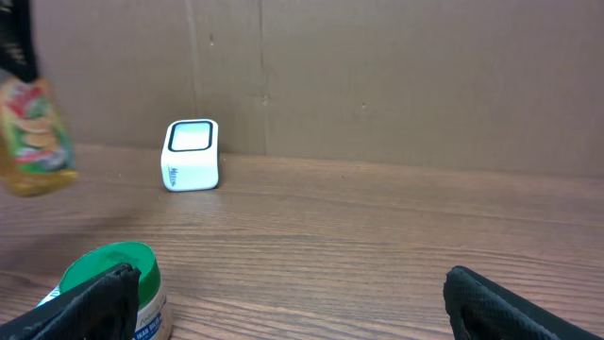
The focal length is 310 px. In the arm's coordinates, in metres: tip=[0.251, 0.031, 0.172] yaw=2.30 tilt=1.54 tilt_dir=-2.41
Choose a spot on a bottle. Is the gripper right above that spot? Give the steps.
Bottle: pixel (36, 152)
Where the gripper would land: below the image
Offset right in the image ≈ -0.249 m
Offset up in the image ≈ 0.192 m
Image right, in the arm's axes = (cos(yaw), sin(yaw)) = (cos(2.30), sin(2.30)) = (-0.666, 0.746)
Image up, in the arm's axes = (-sin(yaw), cos(yaw)) = (-0.746, -0.666)
Move = offset right · image right + offset up · image up = -0.249 · (-0.666, 0.746) + 0.192 · (-0.746, -0.666) = (0.023, -0.314) m
New position = tip + move = (0.251, 0.031) + (0.023, -0.314) = (0.274, -0.283) m
Distance to move = √(0.023² + (-0.314)²) = 0.315 m
Lined up (within 0.02 m)? 0.315 ≥ 0.02, so no
